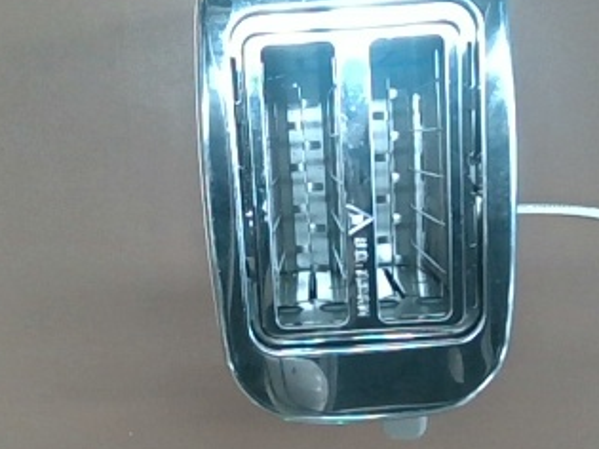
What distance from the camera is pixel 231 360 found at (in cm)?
37.6

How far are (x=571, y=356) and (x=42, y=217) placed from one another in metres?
0.415

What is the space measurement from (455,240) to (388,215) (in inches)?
1.48

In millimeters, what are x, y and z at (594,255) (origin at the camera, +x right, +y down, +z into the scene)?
(220, 24, 553)

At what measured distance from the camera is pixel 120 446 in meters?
0.569

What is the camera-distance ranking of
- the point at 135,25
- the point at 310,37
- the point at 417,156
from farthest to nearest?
the point at 135,25 > the point at 417,156 > the point at 310,37

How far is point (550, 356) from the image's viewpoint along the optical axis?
56.1 centimetres

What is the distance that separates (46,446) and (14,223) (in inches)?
7.01

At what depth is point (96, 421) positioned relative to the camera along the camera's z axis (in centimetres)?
56.6

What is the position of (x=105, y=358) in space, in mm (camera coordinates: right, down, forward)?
(-150, 104, 561)

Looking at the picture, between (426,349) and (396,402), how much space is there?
32mm

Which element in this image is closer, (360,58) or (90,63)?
(360,58)

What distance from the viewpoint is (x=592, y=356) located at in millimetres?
561

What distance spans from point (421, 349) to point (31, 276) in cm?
32.2

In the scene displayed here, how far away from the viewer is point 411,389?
0.375m

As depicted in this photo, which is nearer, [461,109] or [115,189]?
[461,109]

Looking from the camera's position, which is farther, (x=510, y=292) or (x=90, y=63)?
(x=90, y=63)

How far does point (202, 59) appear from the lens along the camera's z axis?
0.365 m

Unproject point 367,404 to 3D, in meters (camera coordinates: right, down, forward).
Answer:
(0.035, 0.093, 0.376)

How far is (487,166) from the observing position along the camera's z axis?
0.365 meters

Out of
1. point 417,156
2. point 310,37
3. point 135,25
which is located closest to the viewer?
point 310,37

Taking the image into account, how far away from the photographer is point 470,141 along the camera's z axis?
1.205ft

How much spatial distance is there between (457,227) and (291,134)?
97mm
